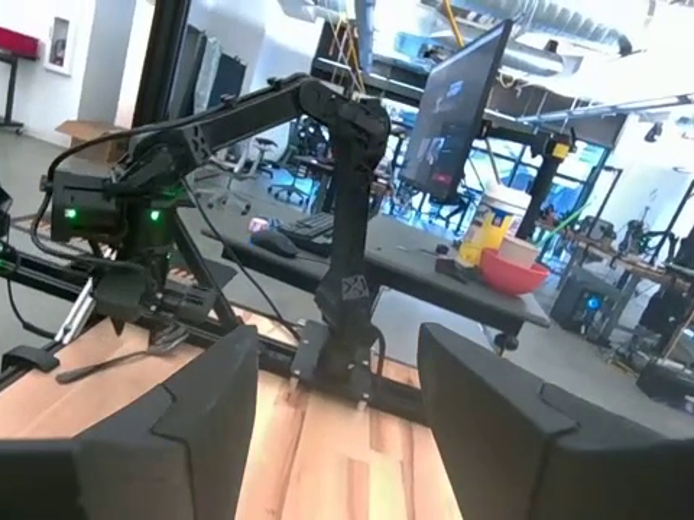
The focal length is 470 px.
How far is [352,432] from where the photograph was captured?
25.18 inches

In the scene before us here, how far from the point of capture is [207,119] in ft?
1.644

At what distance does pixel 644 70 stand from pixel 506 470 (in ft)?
18.224

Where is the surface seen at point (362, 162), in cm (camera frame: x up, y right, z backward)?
(12.2, 1.7, -59.5)

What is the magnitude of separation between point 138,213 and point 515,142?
3.493 ft

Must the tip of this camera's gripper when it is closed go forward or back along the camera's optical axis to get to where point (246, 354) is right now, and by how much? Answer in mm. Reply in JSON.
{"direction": "back", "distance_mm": 24}

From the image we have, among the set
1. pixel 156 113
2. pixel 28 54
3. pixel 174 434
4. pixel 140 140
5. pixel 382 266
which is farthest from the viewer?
pixel 28 54

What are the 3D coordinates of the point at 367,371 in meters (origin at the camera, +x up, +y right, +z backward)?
(-0.173, 0.030, -0.730)

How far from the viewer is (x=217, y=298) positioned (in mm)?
705

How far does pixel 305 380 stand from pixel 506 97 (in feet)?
17.395

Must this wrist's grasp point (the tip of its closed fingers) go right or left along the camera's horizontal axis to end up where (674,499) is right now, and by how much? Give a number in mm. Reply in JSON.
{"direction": "right", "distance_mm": 31}

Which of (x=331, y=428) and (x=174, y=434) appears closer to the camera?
(x=174, y=434)

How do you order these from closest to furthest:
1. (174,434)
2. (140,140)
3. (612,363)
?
1. (174,434)
2. (140,140)
3. (612,363)

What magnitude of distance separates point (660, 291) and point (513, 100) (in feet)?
7.846

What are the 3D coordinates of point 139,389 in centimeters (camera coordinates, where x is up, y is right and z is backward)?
(-16.3, -26.1, -56.4)

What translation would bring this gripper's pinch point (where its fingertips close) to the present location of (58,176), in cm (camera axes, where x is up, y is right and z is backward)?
(10.5, -29.7, -34.6)

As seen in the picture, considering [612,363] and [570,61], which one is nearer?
[612,363]

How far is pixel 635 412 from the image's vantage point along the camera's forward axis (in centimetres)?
337.7

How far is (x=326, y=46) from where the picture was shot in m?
5.142

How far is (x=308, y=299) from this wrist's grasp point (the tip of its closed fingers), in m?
0.958

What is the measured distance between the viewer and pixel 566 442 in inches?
2.39

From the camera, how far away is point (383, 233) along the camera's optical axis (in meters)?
1.258

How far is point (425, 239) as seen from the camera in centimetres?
137.7

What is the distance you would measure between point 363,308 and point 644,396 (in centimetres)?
388.4

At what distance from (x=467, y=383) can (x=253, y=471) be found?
488 millimetres

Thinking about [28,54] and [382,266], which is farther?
[28,54]

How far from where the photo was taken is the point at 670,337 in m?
4.280
